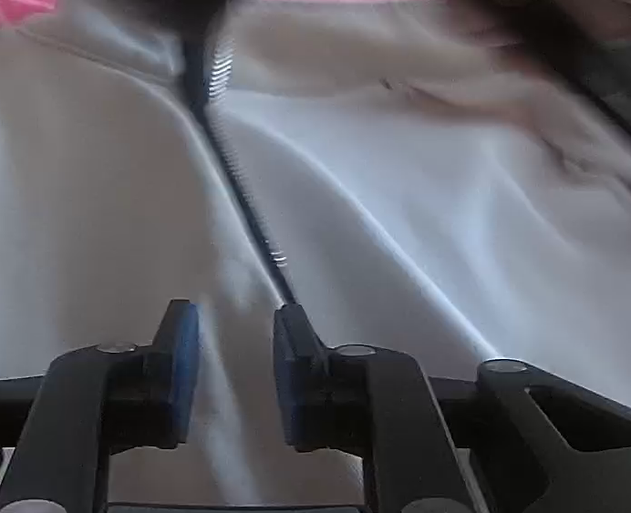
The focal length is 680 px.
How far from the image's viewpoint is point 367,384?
0.320 ft

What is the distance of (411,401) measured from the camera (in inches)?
3.59

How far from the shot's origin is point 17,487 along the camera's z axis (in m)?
0.067

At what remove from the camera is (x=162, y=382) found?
0.324ft

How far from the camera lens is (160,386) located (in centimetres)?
9.8

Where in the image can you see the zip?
(244,187)

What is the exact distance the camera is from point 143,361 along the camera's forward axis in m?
0.102

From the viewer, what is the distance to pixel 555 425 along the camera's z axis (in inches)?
3.50

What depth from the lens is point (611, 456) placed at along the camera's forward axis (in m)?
0.075
